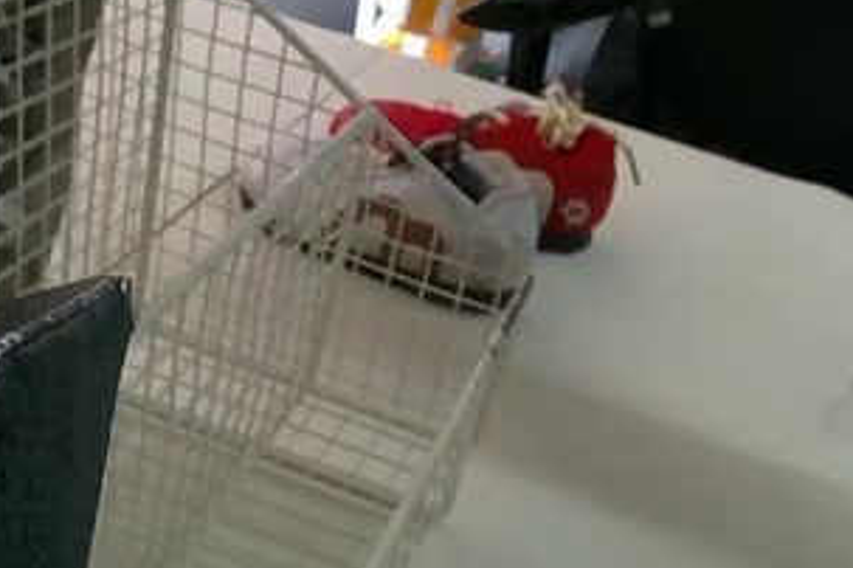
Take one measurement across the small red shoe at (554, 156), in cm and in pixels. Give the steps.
Physical span ≈ 7.9 cm
Endpoints: (517, 102), (599, 220)
Span in pixels = √((599 - 517)² + (220 - 102)²) = 144 px
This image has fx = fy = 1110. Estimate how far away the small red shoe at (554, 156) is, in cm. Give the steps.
Distance = focal length × physical span / span in pixels = 1110 × 7.9 / 144 = 60.9 cm
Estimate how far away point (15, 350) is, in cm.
7.6
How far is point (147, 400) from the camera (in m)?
0.40
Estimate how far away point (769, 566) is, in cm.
43.0
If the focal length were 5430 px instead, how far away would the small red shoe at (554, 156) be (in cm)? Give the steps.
Distance = focal length × physical span / span in pixels = 5430 × 7.9 / 144 = 297.9 cm
